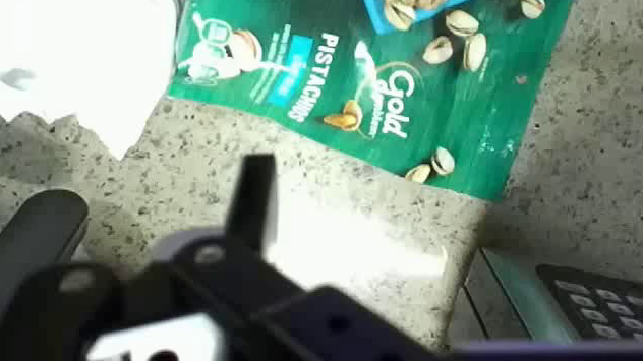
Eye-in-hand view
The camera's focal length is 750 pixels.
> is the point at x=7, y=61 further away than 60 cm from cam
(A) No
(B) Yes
A
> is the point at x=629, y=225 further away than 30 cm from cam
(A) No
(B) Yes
B
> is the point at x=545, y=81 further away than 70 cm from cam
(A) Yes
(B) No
B
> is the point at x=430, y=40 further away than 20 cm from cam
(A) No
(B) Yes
B
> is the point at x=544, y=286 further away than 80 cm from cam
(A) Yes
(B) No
B
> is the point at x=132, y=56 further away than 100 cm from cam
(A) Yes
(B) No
B
